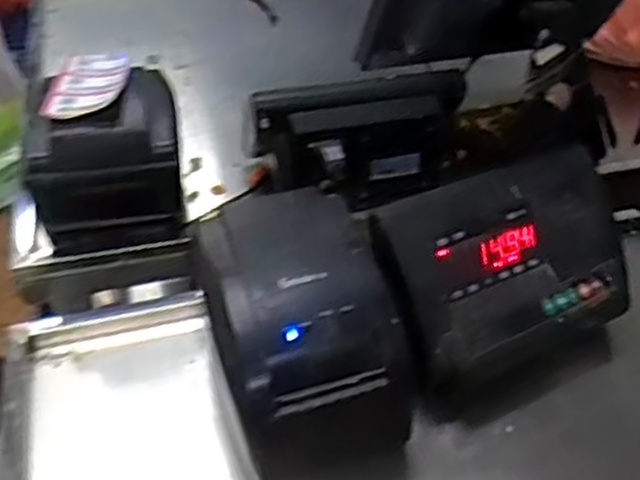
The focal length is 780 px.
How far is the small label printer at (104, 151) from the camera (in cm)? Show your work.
Opposite edges: (131, 66), (131, 246)
Physical size ≈ 19.6 cm
Size in pixels = 246 − 66 = 180 px
Distance from the camera = focal length × physical size / size in pixels = 780 × 19.6 / 180 = 84.9 cm
